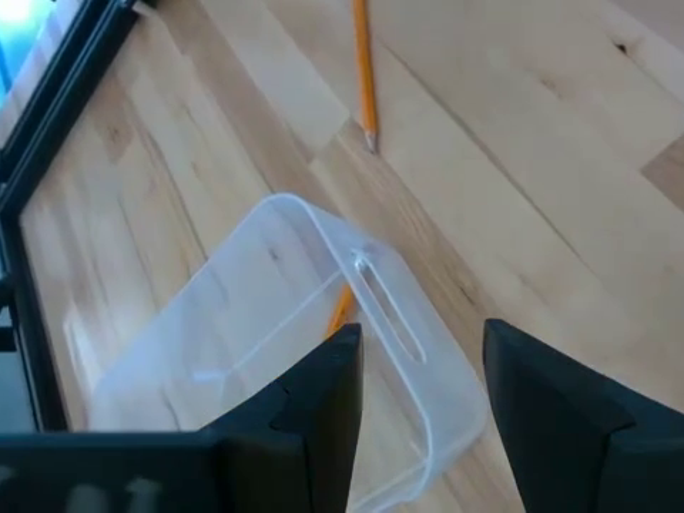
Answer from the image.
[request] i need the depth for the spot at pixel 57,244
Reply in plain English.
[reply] From where the picture was taken, the spot at pixel 57,244 is about 0.518 meters away.
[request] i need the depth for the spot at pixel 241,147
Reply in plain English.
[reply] From where the picture was taken, the spot at pixel 241,147 is about 0.359 meters away.
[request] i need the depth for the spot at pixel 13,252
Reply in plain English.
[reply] From where the picture was taken, the spot at pixel 13,252 is about 0.552 meters away.
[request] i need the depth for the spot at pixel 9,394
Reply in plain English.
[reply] From where the picture was taken, the spot at pixel 9,394 is about 2.424 meters away.
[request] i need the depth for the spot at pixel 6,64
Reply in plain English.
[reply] From where the picture was taken, the spot at pixel 6,64 is about 2.921 meters away.
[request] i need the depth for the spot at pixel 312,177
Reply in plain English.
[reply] From where the picture was taken, the spot at pixel 312,177 is about 0.311 meters away.
